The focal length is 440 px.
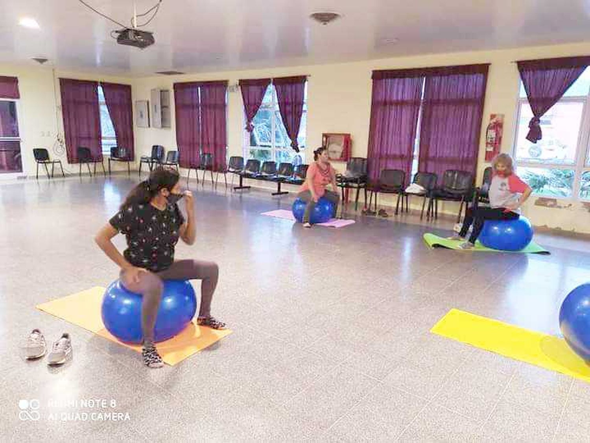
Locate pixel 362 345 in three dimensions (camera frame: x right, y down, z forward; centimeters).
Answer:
(43, 78, 277)

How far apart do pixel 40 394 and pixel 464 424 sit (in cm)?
206

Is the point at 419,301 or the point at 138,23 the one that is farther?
the point at 138,23

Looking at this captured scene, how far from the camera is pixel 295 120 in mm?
8797

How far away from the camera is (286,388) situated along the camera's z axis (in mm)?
2285

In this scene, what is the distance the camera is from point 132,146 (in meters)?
12.2

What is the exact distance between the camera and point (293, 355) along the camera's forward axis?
263 centimetres

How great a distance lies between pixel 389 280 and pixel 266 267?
1.17 metres

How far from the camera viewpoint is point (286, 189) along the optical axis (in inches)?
368

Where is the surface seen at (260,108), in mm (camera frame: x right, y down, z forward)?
(-746, -2454, 9477)

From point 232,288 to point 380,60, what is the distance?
5511 mm

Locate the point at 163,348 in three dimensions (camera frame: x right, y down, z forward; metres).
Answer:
(-0.79, 0.76, 2.63)

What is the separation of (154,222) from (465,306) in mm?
2432

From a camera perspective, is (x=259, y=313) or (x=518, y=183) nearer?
(x=259, y=313)

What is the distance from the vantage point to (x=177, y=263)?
8.58ft

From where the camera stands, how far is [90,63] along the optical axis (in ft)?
29.8

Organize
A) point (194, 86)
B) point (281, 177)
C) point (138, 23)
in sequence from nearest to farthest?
point (138, 23) < point (281, 177) < point (194, 86)

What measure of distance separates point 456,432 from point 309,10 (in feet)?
13.8

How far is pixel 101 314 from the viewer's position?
2695mm

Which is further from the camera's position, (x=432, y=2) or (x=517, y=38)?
(x=517, y=38)

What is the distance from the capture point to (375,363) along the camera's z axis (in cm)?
255

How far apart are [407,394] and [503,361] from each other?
2.51 ft

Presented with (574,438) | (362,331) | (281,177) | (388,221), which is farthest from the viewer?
(281,177)
